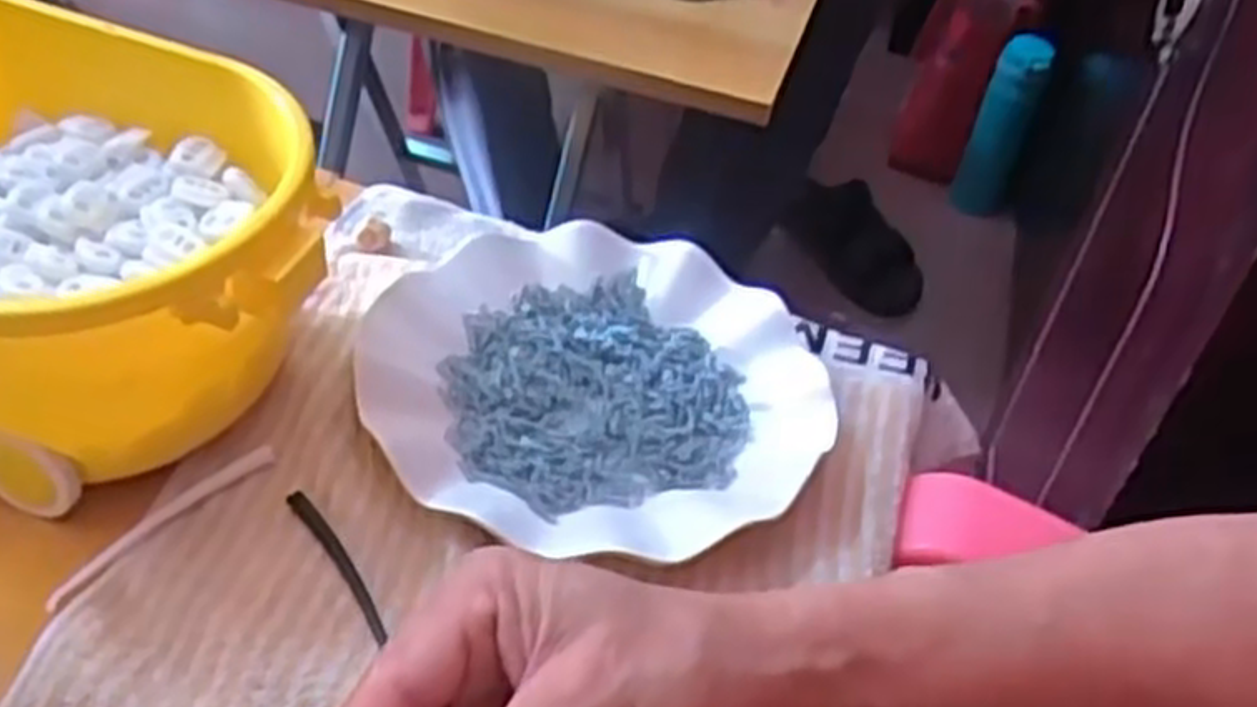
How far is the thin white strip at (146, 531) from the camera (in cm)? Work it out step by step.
Edges: (45, 605), (269, 447)
Physical span ≈ 9.8 cm
Span in the image = √((269 − 45)² + (605 − 447)²) = 274 px
Focal length ≈ 1220 px
Depth = focal length × physical span ÷ span in the image = 1220 × 9.8 ÷ 274 = 43.6 cm
